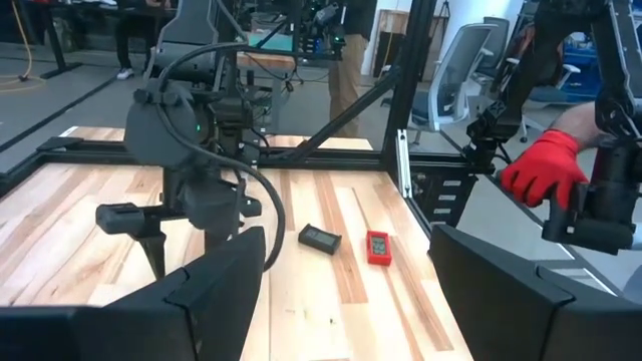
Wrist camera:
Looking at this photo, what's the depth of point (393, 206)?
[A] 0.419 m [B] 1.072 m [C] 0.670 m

C

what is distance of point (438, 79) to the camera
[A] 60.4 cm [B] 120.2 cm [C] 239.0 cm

C

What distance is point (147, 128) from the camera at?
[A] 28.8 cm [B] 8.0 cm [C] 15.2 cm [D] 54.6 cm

A

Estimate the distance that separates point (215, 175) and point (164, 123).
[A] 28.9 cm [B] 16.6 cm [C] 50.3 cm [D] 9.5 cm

D

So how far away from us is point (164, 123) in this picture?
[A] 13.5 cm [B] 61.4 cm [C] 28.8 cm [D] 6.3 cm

C

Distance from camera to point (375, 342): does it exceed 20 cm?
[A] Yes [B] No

A

